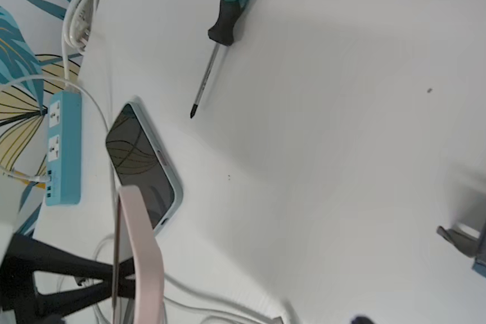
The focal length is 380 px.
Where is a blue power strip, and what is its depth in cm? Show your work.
Position in the image: (65, 103)
Edge pixels: (62, 204), (65, 91)
Apparent size = sqrt((65 - 62)^2 + (204 - 91)^2) = 113 px
Actual size: about 15.6 cm
Depth = focal length * actual size / apparent size = 380 * 15.6 / 113 = 52.5 cm
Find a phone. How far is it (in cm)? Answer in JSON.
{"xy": [140, 161], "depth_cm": 44.5}
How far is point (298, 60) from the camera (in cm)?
32.5
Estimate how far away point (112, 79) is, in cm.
53.2
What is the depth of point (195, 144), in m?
0.399
